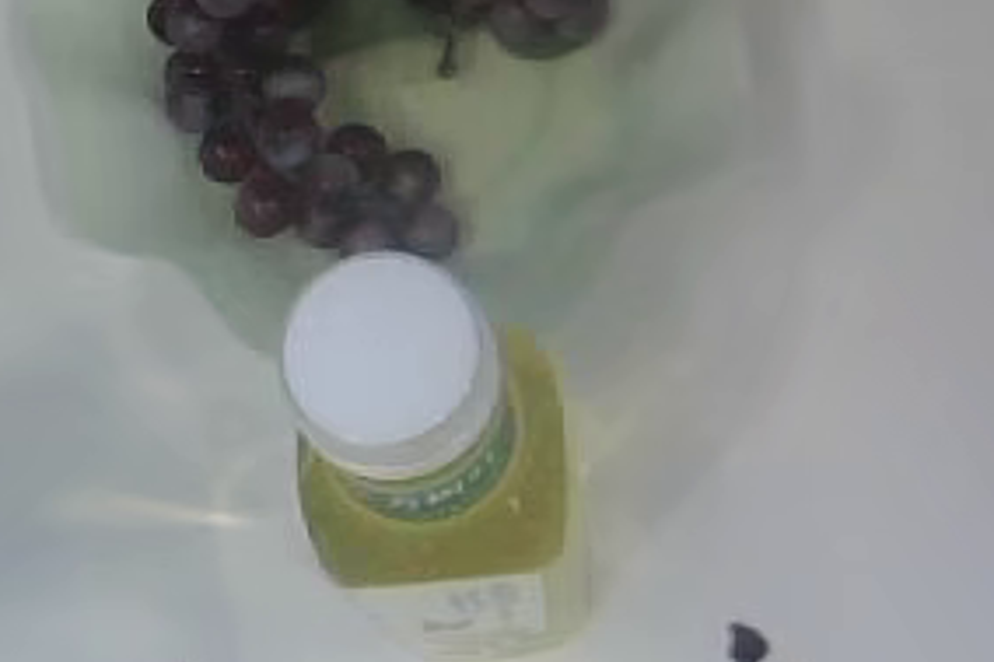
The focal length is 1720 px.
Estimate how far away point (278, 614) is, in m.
0.517
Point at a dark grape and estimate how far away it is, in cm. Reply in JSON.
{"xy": [264, 197], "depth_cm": 52.8}
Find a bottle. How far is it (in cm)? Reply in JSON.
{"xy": [435, 460], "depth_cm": 32.5}
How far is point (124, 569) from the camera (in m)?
0.527
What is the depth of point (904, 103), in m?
0.541
